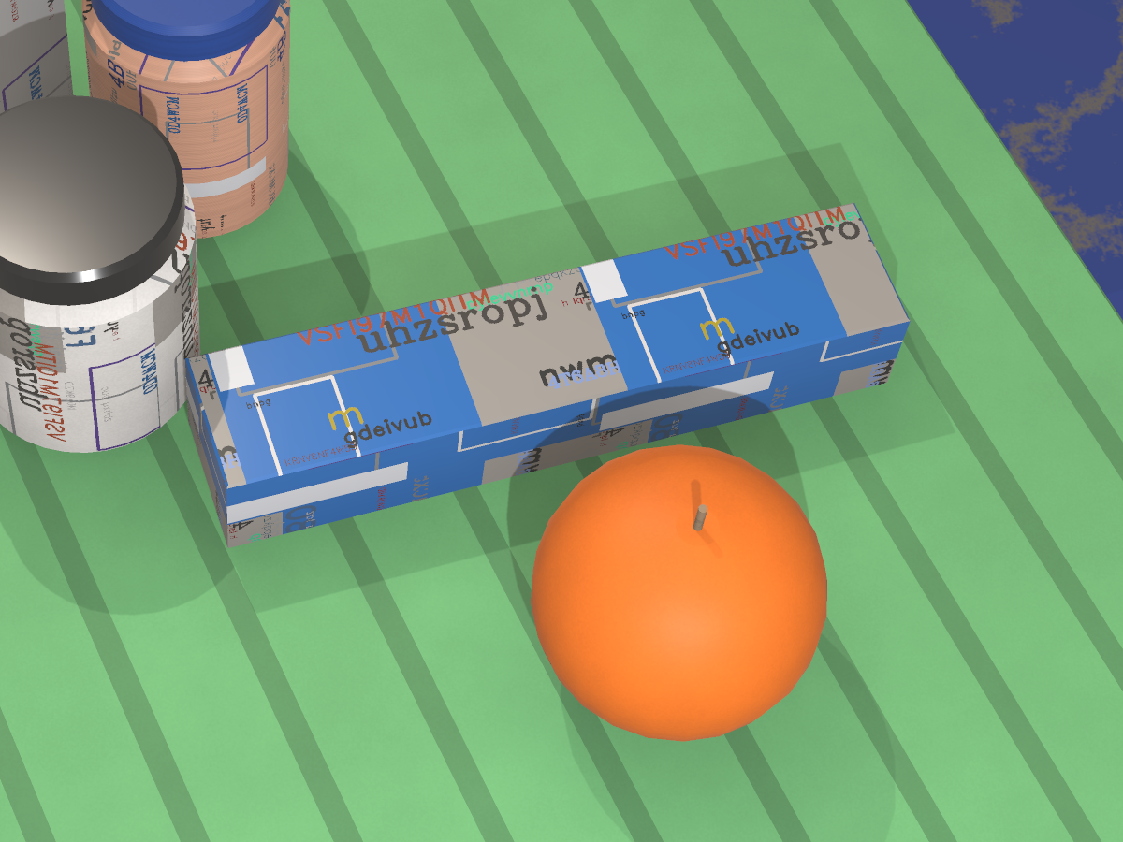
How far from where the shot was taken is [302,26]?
89.1 cm

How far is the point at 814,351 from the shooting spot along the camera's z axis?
806mm

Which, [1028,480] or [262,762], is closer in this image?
[262,762]

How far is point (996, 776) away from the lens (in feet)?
2.542

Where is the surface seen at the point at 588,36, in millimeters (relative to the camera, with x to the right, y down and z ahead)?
(9, -129, 900)

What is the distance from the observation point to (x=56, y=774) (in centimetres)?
74.8

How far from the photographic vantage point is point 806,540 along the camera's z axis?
73.6 centimetres

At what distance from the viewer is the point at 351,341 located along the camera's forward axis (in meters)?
0.786

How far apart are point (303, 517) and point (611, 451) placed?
0.097 metres

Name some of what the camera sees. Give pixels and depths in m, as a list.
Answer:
- jar (93, 275): 0.723 m

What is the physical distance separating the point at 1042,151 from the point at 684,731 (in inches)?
46.67

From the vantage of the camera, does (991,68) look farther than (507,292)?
Yes

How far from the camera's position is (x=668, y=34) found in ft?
2.966

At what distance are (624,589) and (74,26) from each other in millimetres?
299

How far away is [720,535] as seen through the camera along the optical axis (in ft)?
2.361

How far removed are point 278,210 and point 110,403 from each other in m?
0.108

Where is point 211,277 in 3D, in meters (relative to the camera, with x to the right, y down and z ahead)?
(-0.109, -0.045, 0.837)
